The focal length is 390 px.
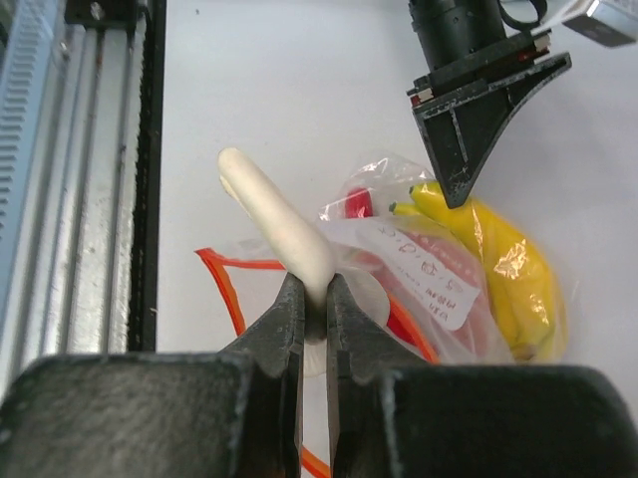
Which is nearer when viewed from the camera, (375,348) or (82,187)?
(375,348)

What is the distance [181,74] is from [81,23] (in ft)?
0.40

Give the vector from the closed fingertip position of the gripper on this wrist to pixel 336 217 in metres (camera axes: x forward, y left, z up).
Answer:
(0.209, -0.015, 0.036)

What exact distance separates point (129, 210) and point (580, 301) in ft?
1.42

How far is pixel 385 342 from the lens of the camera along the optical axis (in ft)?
0.28

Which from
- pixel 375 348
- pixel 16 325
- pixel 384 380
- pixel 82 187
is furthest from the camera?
pixel 82 187

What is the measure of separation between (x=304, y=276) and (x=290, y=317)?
37 mm

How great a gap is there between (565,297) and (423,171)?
185mm

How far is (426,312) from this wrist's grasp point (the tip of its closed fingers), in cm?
19.4

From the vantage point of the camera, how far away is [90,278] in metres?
0.32

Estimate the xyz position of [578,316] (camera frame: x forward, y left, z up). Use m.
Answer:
(0.368, -0.245, -0.074)

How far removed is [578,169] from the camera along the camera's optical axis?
1.452 feet

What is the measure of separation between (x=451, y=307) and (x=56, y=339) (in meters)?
0.31

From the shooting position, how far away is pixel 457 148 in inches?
11.14

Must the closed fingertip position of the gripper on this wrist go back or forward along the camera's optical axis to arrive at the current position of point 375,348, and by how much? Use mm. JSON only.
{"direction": "back", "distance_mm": 68}

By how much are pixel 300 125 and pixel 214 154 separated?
95mm

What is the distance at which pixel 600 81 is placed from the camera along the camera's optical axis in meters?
0.51

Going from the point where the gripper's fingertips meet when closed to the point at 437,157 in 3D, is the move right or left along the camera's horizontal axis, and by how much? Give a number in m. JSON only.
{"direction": "right", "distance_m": 0.087}

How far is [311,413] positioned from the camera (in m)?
0.30

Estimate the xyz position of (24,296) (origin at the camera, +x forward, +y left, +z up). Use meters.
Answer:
(0.303, 0.234, -0.045)

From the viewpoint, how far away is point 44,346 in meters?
0.29

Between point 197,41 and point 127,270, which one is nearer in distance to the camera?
point 127,270

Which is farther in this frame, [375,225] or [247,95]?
[247,95]

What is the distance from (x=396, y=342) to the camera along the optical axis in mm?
86

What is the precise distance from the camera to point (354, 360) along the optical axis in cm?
7.3

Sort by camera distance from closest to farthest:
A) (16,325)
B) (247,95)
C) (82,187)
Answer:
(16,325)
(82,187)
(247,95)

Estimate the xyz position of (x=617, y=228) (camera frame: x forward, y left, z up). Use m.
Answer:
(0.417, -0.319, 0.011)
